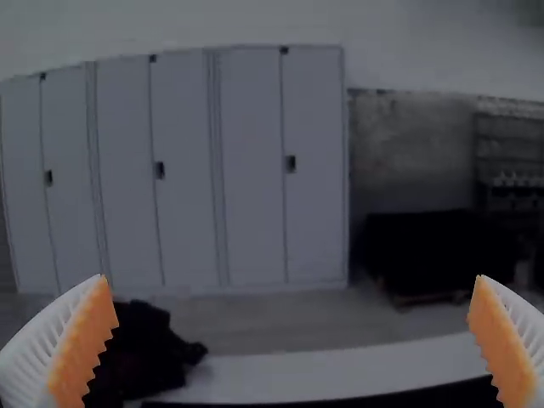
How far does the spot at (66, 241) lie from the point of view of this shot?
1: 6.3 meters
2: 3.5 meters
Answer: 2
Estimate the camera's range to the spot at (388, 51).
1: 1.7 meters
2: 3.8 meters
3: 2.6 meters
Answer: 2
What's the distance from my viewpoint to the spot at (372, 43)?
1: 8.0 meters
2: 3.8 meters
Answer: 2
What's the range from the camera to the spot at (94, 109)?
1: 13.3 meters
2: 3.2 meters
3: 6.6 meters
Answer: 2
